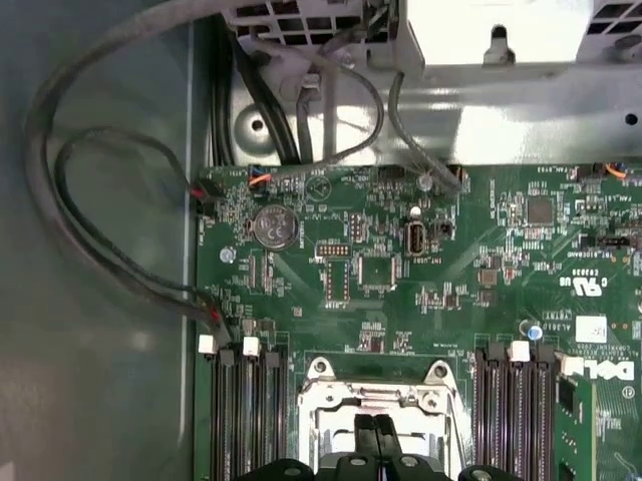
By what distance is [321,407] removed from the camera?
0.599 ft

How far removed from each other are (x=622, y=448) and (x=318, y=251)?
6.57 inches

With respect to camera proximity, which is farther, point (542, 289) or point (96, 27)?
point (542, 289)

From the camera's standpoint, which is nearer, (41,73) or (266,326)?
(41,73)

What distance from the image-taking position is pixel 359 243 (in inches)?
7.33

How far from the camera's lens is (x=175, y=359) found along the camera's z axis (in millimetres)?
176

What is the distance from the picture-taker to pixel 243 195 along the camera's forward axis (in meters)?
0.188

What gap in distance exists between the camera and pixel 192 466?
190 millimetres

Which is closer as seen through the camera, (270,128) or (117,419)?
(117,419)

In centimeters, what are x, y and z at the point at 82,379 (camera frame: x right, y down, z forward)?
(-7.3, 4.1, 12.0)

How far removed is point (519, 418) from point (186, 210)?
0.180 meters

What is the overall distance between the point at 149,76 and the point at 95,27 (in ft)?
0.108

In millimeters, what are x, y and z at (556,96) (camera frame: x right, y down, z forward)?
(112, -72, 188)

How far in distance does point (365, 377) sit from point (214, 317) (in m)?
0.077

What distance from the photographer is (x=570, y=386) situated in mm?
164

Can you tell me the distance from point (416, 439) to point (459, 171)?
0.124 metres

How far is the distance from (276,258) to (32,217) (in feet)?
0.336

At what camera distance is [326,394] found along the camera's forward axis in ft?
0.599

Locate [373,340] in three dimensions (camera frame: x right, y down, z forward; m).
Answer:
(0.024, 0.044, 0.188)

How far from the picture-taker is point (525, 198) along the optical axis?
183 mm

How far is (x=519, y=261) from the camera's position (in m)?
0.184
